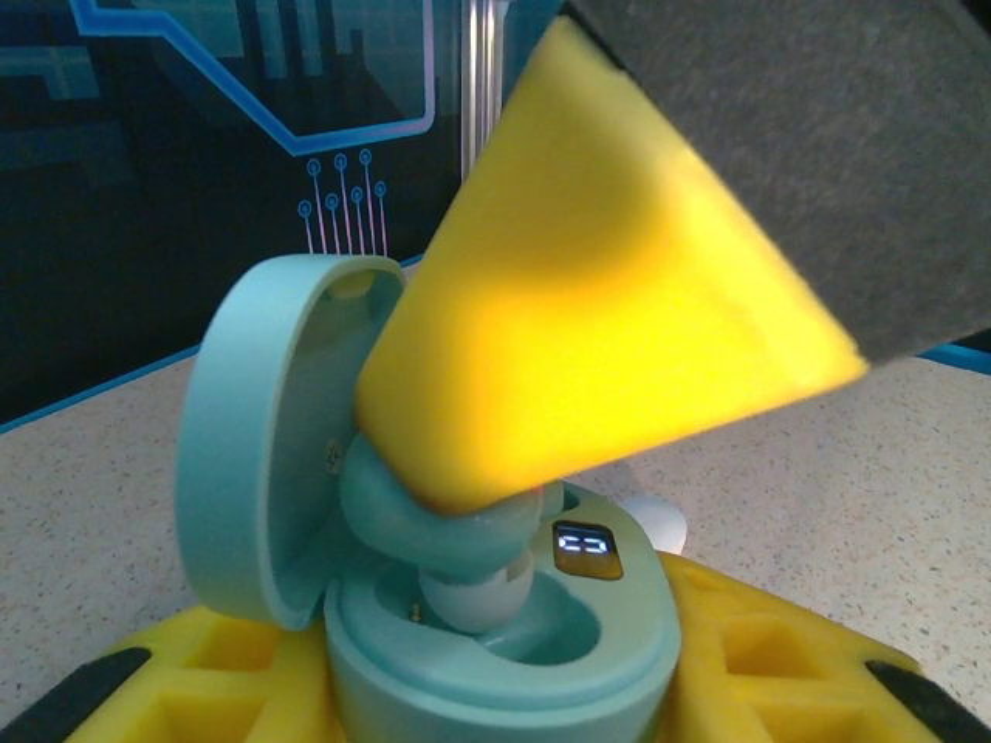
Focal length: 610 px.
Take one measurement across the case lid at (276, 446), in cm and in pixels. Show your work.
Physical span ≈ 3.5 cm
Endpoints: (247, 618), (309, 256)
Span in the image = sqrt((309 - 247)^2 + (618 - 256)^2) = 367 px
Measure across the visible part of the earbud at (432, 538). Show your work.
Physical span ≈ 2.0 cm
Endpoints: (343, 511), (532, 570)
Span in the image = sqrt((532 - 343)^2 + (570 - 511)^2) = 198 px
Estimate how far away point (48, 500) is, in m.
0.366
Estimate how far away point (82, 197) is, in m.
0.457
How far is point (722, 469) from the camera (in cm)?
40.6
